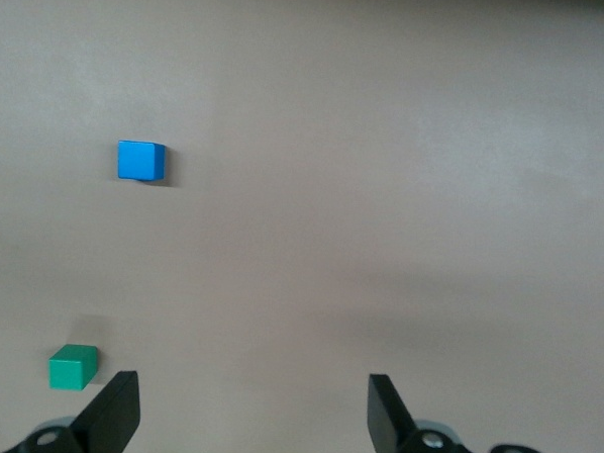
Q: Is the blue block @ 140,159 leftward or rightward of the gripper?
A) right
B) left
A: B) left
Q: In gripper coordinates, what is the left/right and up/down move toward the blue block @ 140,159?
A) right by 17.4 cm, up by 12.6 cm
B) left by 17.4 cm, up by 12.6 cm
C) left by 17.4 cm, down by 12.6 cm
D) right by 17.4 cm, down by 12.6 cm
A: B) left by 17.4 cm, up by 12.6 cm
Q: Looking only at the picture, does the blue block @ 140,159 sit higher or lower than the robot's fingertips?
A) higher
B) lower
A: A) higher
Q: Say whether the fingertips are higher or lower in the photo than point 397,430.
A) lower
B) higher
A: B) higher
